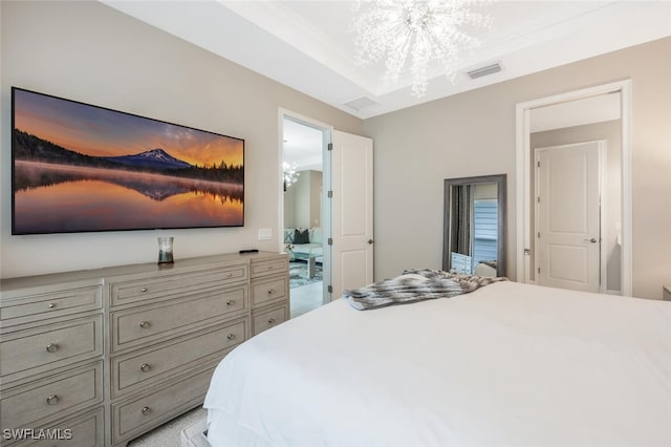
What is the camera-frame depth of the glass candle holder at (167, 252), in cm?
201.4
